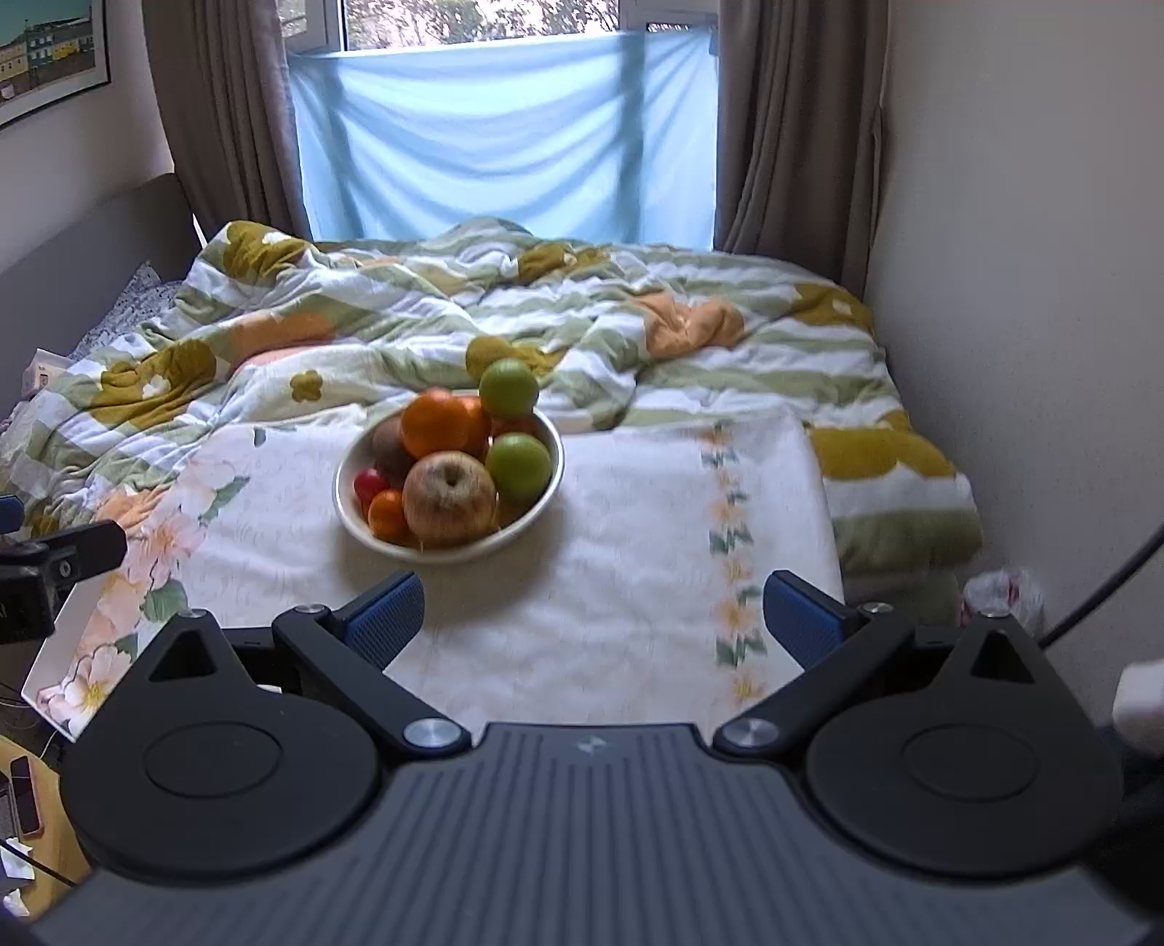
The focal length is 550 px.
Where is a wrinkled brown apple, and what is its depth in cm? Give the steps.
Pixel: (450, 494)
Opposite edges: (403, 498), (496, 498)
Apparent size = 496 - 403 = 93 px
Actual size ≈ 6.7 cm
Distance from the camera = focal length × actual size / apparent size = 550 × 6.7 / 93 = 39.6 cm
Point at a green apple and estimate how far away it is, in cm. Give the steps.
Pixel: (519, 464)
Opposite edges: (504, 434), (537, 498)
Apparent size = √((537 - 504)² + (498 - 434)²) = 72 px
Actual size ≈ 5.6 cm
Distance from the camera = focal length × actual size / apparent size = 550 × 5.6 / 72 = 42.8 cm
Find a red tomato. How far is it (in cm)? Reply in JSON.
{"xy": [369, 481], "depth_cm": 42.5}
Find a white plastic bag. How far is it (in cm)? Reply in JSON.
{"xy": [1008, 589], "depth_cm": 61.3}
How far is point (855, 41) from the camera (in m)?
0.933
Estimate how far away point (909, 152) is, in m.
0.939
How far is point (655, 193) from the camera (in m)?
1.474
